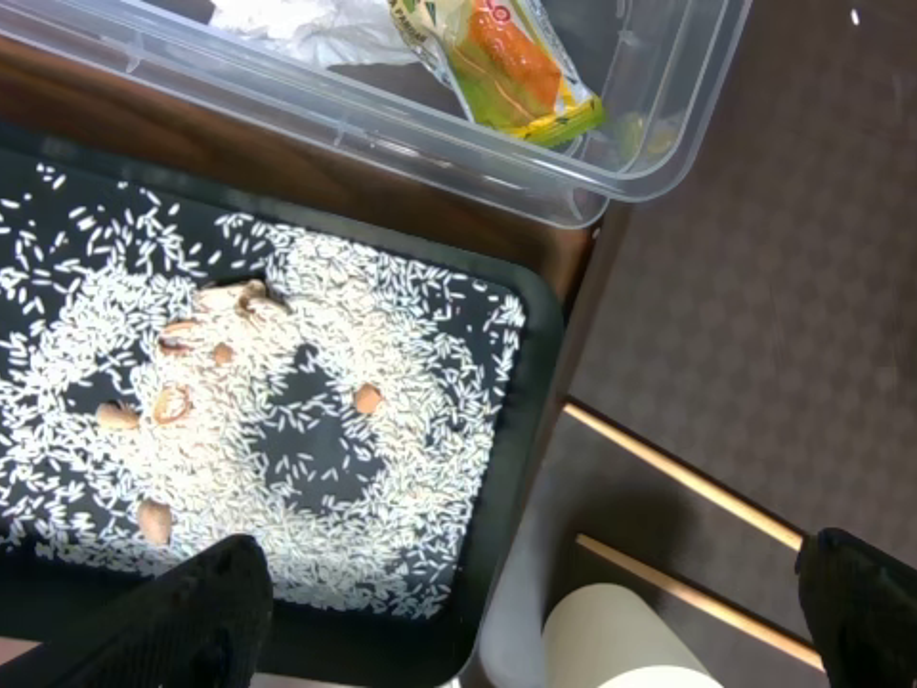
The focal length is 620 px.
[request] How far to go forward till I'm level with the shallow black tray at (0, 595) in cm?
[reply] ~11.1 centimeters
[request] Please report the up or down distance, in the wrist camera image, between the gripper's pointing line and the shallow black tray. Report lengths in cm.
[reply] 13.3 centimeters down
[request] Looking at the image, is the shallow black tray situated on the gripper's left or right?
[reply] left
